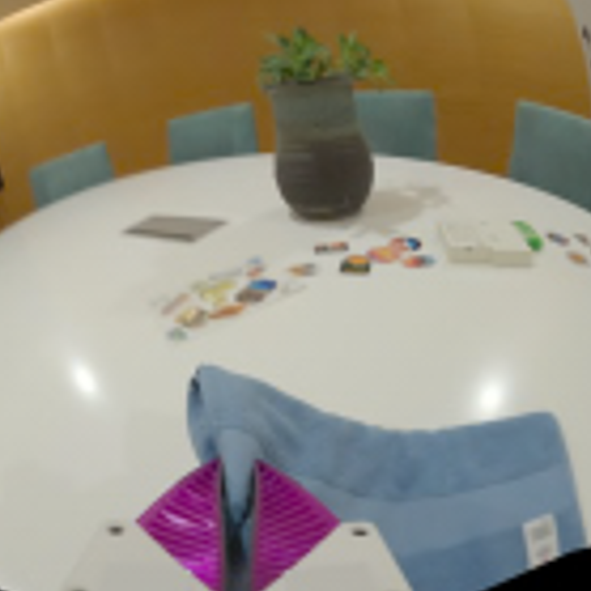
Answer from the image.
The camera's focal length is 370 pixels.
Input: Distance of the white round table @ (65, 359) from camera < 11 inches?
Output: no
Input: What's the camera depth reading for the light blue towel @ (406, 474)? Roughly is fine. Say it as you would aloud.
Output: ten inches
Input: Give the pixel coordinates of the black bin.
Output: not in this picture
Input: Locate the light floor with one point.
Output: no light floor in this image
